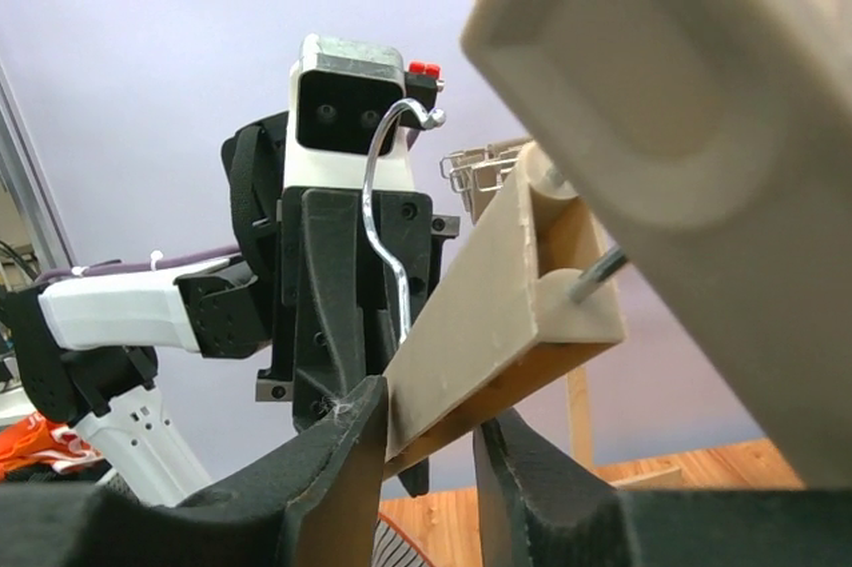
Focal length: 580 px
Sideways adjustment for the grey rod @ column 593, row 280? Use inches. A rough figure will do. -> Something like 1 inch right.
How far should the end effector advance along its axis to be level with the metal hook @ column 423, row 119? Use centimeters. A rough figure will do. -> 13 centimeters more.
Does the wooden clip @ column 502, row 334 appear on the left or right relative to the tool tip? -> The wooden clip @ column 502, row 334? right.
